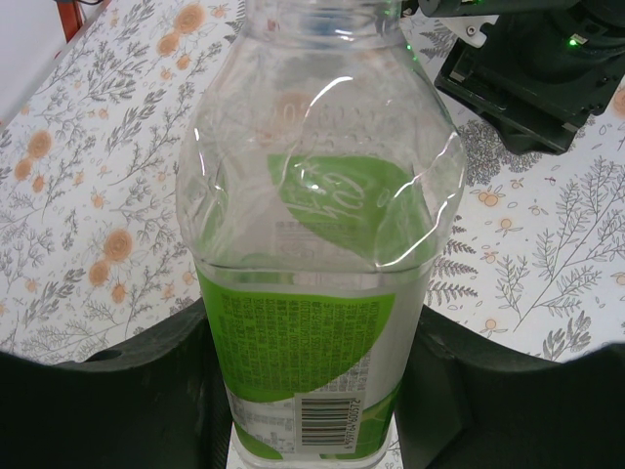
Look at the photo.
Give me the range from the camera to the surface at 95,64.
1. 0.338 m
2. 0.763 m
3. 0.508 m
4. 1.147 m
3
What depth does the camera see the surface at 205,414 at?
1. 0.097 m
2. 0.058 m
1
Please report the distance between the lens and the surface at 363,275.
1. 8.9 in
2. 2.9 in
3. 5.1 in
2
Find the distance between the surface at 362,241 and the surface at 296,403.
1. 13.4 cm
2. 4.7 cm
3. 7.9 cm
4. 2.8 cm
2
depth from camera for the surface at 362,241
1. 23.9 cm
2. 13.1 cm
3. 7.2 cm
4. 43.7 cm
3
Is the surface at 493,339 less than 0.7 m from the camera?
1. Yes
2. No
1
